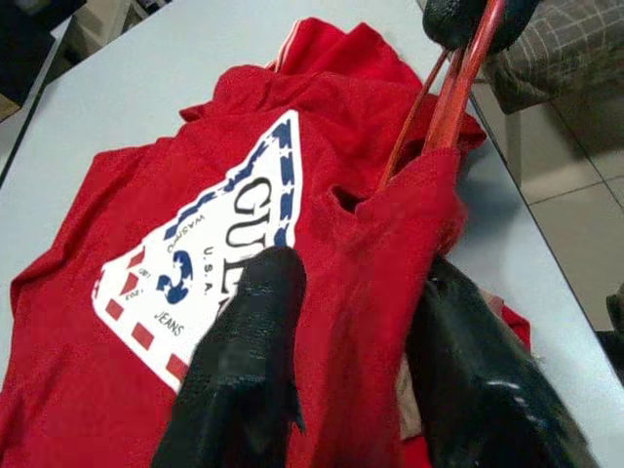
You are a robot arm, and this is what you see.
Between point x=578, y=66 and point x=173, y=333, the one lying at greater depth is point x=578, y=66.
Point x=126, y=266 is at a depth of 34.1 cm.
The estimated distance from point x=516, y=298 to point x=126, y=266 is 29.9 cm.
